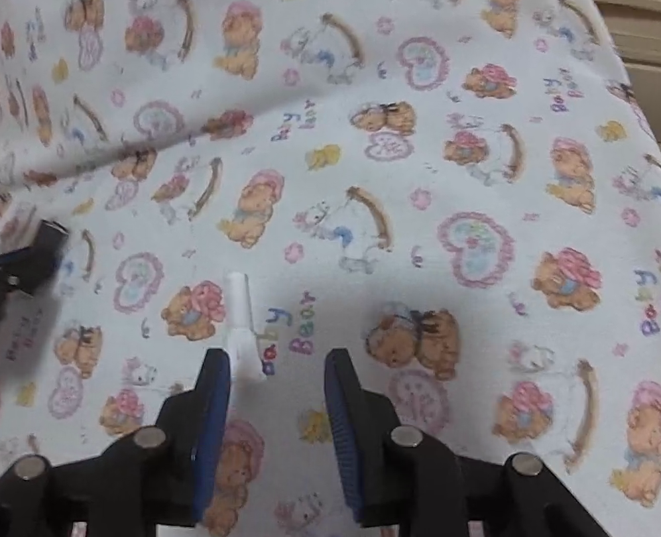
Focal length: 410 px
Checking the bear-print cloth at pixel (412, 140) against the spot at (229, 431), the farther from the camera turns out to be the bear-print cloth at pixel (412, 140).
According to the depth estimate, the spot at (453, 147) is 0.196 meters from the camera.
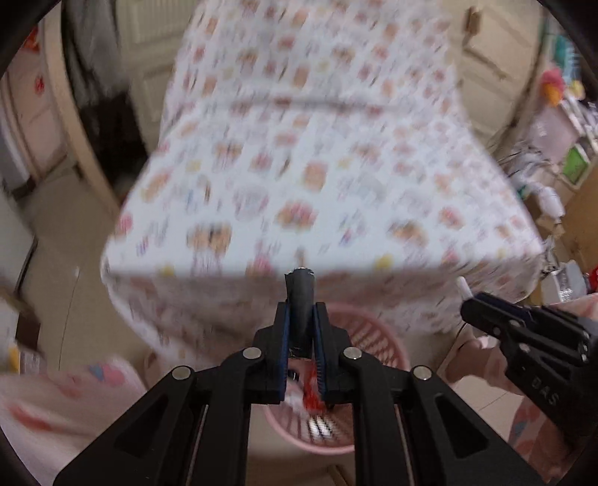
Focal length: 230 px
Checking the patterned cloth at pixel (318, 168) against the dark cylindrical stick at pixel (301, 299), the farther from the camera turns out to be the patterned cloth.
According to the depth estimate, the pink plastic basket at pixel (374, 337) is 0.365 meters from the camera.
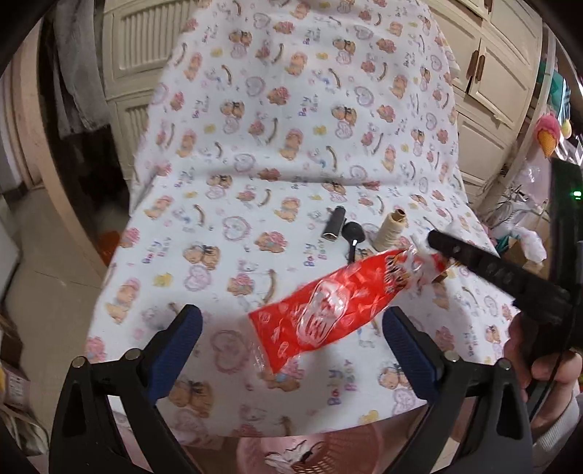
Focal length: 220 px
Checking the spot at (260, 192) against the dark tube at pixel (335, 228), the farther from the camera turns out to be the spot at (260, 192).
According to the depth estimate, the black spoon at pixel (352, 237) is 0.245 meters from the camera.
